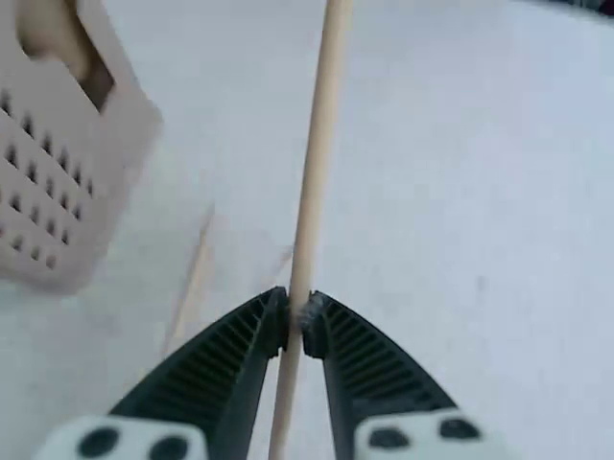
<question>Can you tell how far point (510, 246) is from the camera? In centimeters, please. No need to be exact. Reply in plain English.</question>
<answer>In camera coordinates, point (510, 246) has a depth of 33 cm.</answer>
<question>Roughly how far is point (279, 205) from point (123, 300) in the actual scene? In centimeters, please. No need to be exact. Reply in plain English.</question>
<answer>A string stretched from point (279, 205) to point (123, 300) would measure 13 cm.</answer>
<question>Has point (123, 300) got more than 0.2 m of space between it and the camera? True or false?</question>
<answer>True</answer>
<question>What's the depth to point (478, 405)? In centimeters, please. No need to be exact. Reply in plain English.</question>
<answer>Measured from the camera, point (478, 405) is 30 cm away.</answer>
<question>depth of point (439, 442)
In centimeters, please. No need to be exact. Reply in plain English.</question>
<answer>The range from the camera to point (439, 442) is 7 cm.</answer>
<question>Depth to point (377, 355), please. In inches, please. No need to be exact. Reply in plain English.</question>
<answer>Point (377, 355) has a depth from the camera of 4 in.</answer>
